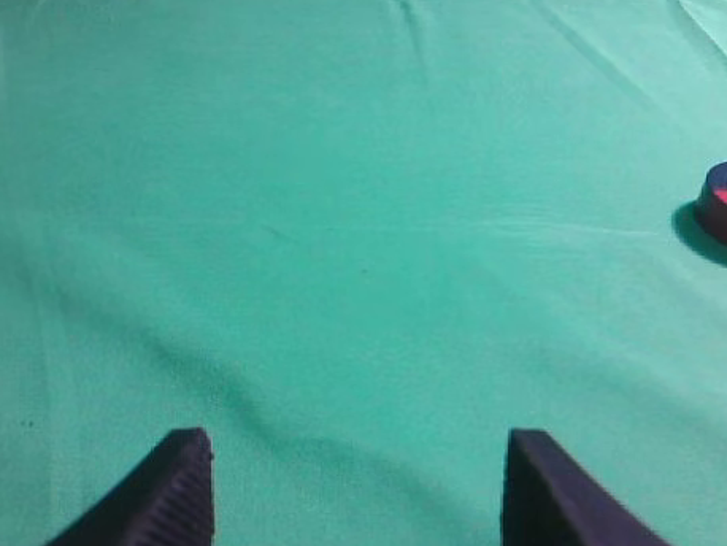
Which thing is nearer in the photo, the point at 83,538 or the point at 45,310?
the point at 83,538

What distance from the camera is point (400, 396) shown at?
269 mm

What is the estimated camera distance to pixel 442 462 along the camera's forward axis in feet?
0.815

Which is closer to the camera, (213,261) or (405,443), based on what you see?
(405,443)

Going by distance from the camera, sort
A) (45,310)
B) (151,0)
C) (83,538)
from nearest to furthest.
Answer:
1. (83,538)
2. (45,310)
3. (151,0)

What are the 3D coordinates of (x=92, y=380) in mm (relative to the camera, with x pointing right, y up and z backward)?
(-92, -37, -265)

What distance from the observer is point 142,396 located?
0.261m

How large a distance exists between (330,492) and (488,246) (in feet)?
0.470

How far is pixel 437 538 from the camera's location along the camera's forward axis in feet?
0.747

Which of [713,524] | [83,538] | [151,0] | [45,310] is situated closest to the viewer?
[83,538]

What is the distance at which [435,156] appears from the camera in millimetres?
395

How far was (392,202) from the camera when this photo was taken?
0.361 m

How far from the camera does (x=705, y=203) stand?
355mm

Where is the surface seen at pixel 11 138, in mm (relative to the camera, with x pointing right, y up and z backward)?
(-171, 65, -381)

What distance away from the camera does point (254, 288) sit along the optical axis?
1.011ft

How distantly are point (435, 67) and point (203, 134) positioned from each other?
0.155 metres

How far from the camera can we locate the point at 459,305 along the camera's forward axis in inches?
12.11

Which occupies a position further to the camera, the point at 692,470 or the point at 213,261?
the point at 213,261

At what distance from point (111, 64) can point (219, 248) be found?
0.185 metres

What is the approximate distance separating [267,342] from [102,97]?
0.208 m

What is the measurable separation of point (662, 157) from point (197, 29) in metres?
0.289

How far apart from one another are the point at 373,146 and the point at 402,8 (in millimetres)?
182

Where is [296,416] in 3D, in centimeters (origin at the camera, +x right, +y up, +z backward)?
(-2.2, -4.8, -25.8)
